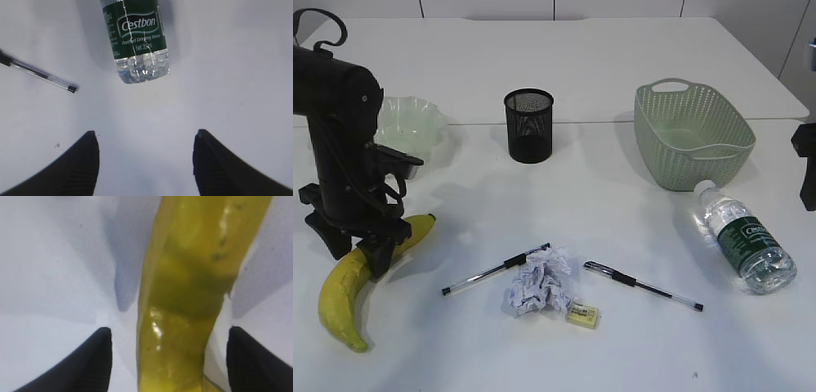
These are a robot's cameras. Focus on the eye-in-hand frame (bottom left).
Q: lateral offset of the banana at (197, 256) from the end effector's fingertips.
right: 0.8 centimeters

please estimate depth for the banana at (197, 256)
about 7.3 centimeters

